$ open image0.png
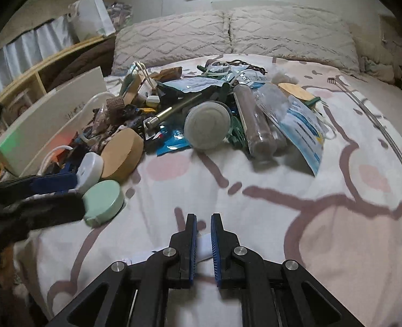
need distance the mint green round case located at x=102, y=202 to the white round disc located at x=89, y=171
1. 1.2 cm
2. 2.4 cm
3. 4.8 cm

3

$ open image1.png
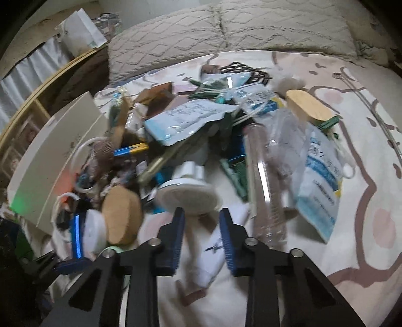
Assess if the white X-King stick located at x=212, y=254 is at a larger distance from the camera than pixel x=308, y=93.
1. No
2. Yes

1

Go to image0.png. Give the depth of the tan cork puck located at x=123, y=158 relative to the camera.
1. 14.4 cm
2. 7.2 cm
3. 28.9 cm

1

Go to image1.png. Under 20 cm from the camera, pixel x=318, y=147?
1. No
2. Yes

2

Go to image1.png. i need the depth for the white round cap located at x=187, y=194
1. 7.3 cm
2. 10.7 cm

2

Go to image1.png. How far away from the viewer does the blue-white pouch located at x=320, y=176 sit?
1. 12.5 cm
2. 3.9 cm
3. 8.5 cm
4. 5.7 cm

3

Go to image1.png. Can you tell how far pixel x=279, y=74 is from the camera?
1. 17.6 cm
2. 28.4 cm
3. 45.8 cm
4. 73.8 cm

1

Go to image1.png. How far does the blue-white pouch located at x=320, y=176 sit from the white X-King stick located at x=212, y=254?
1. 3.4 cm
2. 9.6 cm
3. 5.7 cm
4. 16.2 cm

2

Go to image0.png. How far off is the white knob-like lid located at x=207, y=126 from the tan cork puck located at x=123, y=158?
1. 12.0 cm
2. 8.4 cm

2

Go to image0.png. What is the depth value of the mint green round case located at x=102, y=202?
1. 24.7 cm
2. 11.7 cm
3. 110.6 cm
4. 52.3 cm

2

